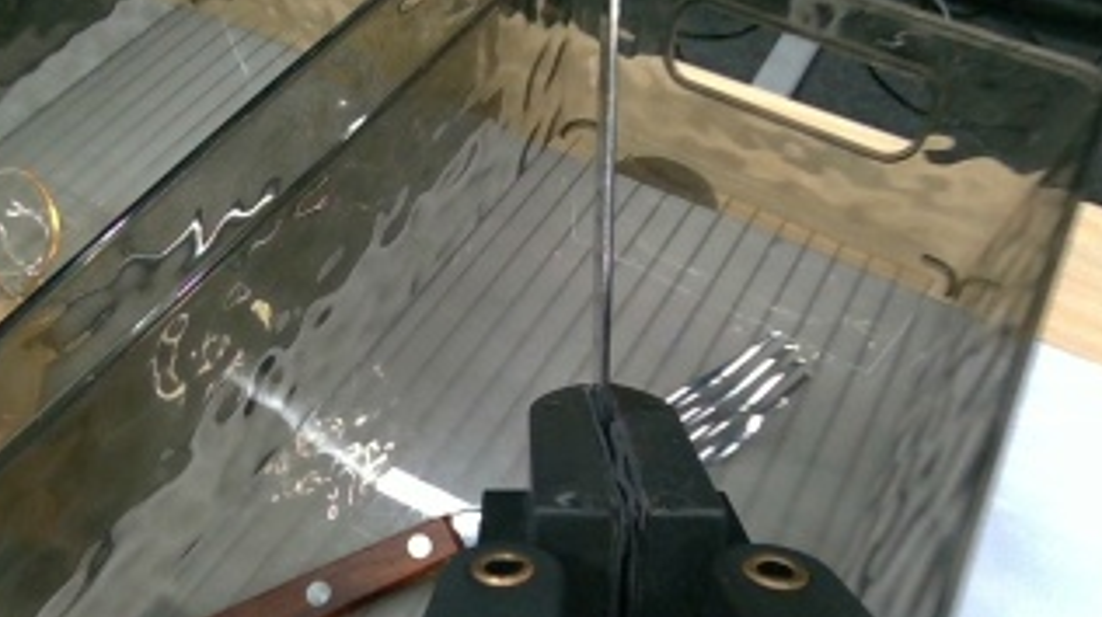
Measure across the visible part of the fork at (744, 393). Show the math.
Physical size ≈ 2.1 cm
Opposite edges: (725, 363), (762, 422)
Apparent size = sqrt((762 - 725)^2 + (422 - 363)^2) = 70 px
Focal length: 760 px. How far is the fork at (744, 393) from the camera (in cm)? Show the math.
Depth = focal length * physical size / apparent size = 760 * 2.1 / 70 = 22.8 cm
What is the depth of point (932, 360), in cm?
23.1
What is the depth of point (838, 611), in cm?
6.5
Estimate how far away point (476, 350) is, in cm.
23.4
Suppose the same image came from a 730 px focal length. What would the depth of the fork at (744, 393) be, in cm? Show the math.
Depth = focal length * physical size / apparent size = 730 * 2.1 / 70 = 21.9 cm
